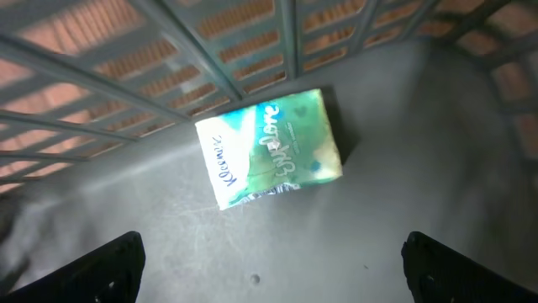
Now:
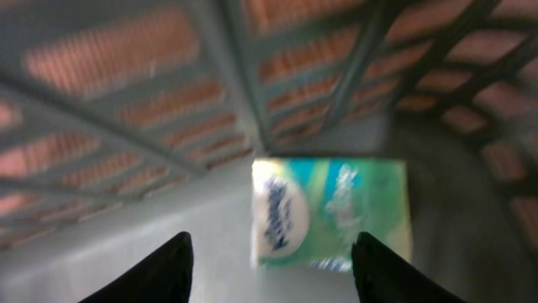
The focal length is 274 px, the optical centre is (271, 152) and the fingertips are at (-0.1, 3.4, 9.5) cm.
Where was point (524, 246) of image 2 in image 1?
[518, 158]
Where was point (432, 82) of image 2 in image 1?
[452, 4]
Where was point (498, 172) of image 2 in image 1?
[503, 92]
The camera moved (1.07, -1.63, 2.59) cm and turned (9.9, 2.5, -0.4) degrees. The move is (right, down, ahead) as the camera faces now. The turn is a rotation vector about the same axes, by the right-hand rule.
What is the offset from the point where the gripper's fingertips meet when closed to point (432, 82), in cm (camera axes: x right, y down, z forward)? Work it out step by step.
In image 1: (452, 4)
Lens distortion: small
Corrected for the turn = (452, 4) rotated by (-9.9, -2.5, 0.4) degrees = (424, 64)
Shift in y = 64 − 82 = -18 px
Pixels from centre = 64 − 152 = -88 px
Depth = (focal length × move down − pixels from centre × move ahead) ÷ shift = (274 × (-1.63) − (-88) × 2.59) ÷ (-18) = (-446.62 − (-227.92)) ÷ (-18) = -218.7 ÷ (-18) = 12.1 cm
Right of the camera ≈ 7.2 cm
Down from the camera ≈ -3.2 cm
Offset = (right, down, depth) − fingertips = (7.2, -3.2, 12.1) − (-0.1, 3.4, 9.5) = (7.3, -6.6, 2.6) cm
Would closing now pinch that exact spot? no
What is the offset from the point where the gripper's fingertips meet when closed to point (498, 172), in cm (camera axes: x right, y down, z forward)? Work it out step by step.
In image 1: (503, 92)
Lens distortion: small
Corrected for the turn = (503, 92) rotated by (-9.9, -2.5, 0.4) degrees = (479, 143)
Shift in y = 143 − 172 = -29 px
Pixels from centre = 143 − 152 = -9 px
Depth = (focal length × move down − pixels from centre × move ahead) ÷ shift = (274 × (-1.63) − (-9) × 2.59) ÷ (-29) = (-446.62 − (-23.31)) ÷ (-29) = -423.31 ÷ (-29) = 14.6 cm
Right of the camera ≈ 12.3 cm
Down from the camera ≈ 1.1 cm
Offset = (right, down, depth) − fingertips = (12.3, 1.1, 14.6) − (-0.1, 3.4, 9.5) = (12.4, -2.3, 5.1) cm
Would closing now pinch that exact spot? no
